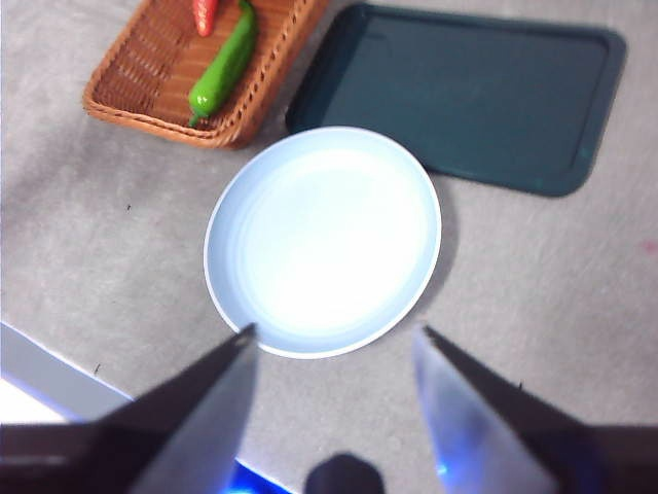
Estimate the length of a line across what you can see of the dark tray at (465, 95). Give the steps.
Real size ≈ 27.1 cm
Edge pixels: (313, 56), (608, 119)
Size in the image = sqrt((608 - 313)^2 + (119 - 56)^2) = 302 px
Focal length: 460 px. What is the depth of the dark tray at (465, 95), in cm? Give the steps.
Distance = focal length * real size / size in the image = 460 * 27.1 / 302 = 41.3 cm
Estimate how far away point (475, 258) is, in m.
0.354
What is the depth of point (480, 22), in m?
0.426
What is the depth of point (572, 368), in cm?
30.9
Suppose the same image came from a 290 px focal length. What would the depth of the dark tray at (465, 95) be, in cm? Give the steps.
Distance = focal length * real size / size in the image = 290 * 27.1 / 302 = 26.0 cm
